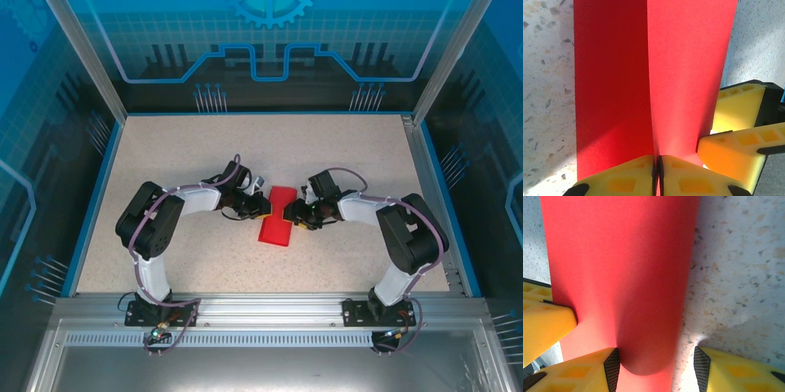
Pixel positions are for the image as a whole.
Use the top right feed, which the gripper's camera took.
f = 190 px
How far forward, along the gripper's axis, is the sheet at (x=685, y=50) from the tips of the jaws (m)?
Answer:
The sheet at (x=685, y=50) is 0.017 m ahead.
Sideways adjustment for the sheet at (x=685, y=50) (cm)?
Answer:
1.2 cm to the right, approximately.
